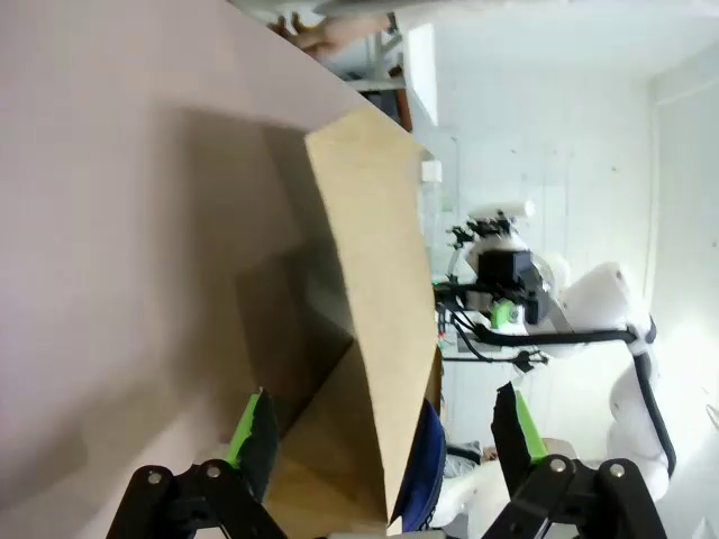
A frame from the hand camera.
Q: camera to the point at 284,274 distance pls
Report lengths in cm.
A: 26.4 cm
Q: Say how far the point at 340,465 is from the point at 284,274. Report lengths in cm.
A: 12.6 cm
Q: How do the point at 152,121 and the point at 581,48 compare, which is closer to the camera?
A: the point at 152,121
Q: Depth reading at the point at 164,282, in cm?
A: 15.5 cm
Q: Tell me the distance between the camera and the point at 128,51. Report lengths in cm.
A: 12.1 cm
